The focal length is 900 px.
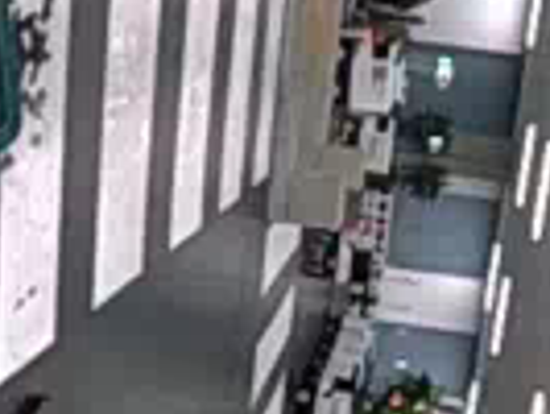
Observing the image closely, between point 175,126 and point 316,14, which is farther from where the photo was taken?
point 316,14

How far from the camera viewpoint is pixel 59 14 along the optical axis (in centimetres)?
271.5

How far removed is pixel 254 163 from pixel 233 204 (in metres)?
0.515

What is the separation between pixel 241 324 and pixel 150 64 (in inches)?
122.18

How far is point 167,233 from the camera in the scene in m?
4.140

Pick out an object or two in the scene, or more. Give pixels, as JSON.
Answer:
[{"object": "crate", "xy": [6, 68]}]

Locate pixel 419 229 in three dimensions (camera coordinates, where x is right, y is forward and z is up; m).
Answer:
(2.087, 12.661, -0.328)

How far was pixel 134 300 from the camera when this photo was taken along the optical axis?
381.0cm

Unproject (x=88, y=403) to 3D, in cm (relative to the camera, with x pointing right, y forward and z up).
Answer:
(-68.1, 340.2, -73.5)

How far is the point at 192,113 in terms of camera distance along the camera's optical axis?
14.059 ft

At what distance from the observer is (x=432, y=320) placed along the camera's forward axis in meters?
12.657

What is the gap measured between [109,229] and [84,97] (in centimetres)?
59.5

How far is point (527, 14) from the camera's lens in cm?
1218.9

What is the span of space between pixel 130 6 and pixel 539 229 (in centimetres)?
821.8

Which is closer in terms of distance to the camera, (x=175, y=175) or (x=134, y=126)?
(x=134, y=126)

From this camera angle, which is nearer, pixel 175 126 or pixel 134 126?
pixel 134 126

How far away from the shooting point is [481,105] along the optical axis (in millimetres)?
12436

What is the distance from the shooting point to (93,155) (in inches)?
123.35
